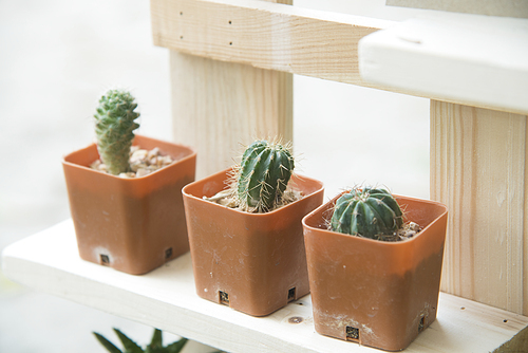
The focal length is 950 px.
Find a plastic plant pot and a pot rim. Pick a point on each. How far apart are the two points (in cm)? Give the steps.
Plastic plant pot: pixel (248, 247), depth ≈ 56.8 cm
Pot rim: pixel (369, 239), depth ≈ 52.4 cm
Gap across the image ≈ 6.8 cm
Depth gap = 56.8 − 52.4 = 4.4 cm
Total distance = √(gap across the image² + depth gap²) = √(6.8² + 4.4²) = 8.1 cm
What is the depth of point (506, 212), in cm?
57.7
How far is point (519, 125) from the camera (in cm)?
55.9
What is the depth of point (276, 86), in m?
0.658
